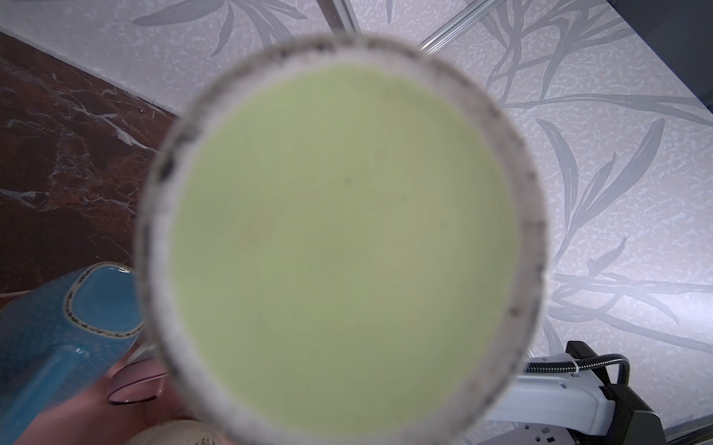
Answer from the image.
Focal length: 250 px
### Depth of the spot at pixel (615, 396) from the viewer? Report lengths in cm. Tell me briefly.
The spot at pixel (615, 396) sits about 25.5 cm away.

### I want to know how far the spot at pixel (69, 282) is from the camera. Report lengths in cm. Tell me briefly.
The depth is 16.5 cm.

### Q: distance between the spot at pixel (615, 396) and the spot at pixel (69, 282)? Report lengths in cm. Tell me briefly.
Best guess: 48.2 cm.

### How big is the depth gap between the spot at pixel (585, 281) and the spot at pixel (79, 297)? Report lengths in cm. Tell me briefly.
Around 42.4 cm, I think.

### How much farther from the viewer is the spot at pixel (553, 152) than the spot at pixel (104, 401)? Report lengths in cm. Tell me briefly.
About 40.3 cm.

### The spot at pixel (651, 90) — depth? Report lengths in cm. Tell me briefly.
Around 56.9 cm.

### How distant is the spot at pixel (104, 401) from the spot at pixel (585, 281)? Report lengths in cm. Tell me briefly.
About 85.0 cm, straight-line.

